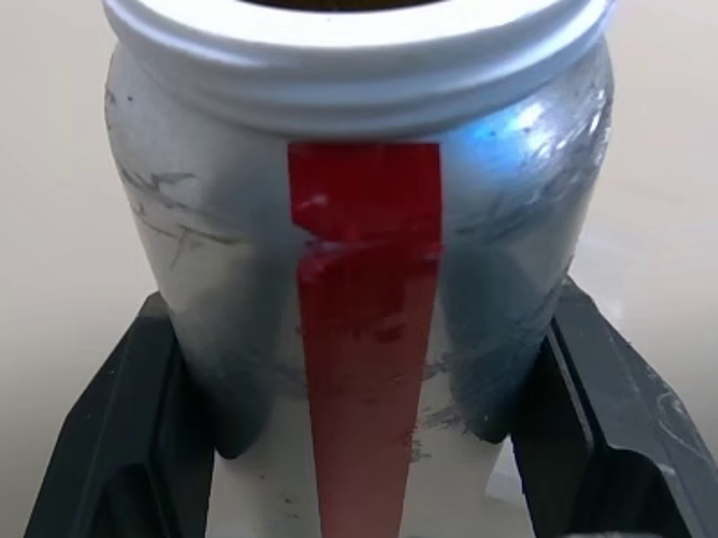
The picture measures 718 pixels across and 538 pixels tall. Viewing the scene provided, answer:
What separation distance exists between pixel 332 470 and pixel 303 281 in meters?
0.04

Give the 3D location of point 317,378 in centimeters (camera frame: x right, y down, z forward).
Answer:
(-0.5, 1.2, 7.7)

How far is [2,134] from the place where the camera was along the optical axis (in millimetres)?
349

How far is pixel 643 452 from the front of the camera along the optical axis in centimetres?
7.9

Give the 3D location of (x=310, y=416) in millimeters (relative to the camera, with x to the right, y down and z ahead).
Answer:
(-6, 17, 83)

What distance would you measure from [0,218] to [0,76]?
0.392ft

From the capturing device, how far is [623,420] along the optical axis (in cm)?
8.3

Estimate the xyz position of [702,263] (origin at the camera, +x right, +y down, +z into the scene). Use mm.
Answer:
(138, -2, 296)

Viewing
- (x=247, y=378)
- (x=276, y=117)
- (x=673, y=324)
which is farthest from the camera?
(x=673, y=324)

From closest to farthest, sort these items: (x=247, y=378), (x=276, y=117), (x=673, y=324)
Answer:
(x=276, y=117)
(x=247, y=378)
(x=673, y=324)

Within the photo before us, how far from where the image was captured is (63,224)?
308 mm

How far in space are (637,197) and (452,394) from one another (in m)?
0.27

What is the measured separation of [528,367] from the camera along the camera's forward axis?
95 mm

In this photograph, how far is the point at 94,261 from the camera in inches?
11.56

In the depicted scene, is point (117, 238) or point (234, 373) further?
point (117, 238)

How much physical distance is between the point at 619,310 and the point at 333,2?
0.22 m

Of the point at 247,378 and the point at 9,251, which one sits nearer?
the point at 247,378

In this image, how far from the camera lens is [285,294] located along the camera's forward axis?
0.07 metres

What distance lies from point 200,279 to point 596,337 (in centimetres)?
5.3

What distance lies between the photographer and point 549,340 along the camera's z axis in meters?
0.10

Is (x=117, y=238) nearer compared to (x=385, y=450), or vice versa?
(x=385, y=450)

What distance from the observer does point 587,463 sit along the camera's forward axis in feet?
0.27

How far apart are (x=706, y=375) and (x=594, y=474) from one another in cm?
20.4
